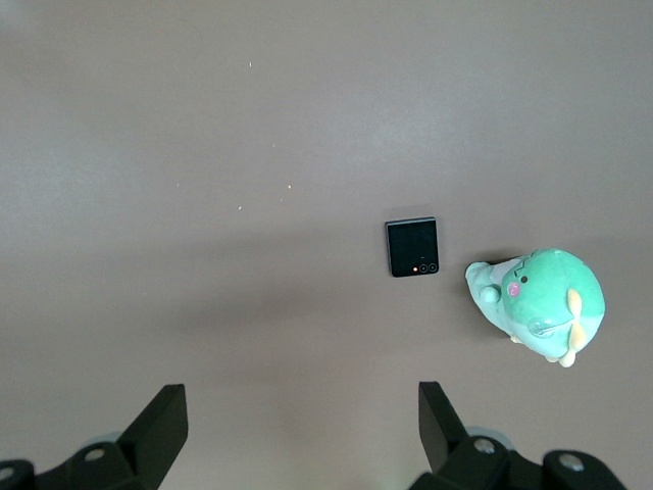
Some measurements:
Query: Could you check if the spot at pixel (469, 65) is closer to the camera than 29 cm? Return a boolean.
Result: false
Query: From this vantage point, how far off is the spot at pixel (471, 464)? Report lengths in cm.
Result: 9.8
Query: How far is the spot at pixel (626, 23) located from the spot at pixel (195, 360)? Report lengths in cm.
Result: 79.5
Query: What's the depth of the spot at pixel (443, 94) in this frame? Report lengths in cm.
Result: 55.4
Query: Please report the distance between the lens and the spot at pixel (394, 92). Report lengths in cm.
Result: 55.6
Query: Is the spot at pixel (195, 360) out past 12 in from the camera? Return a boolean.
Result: true
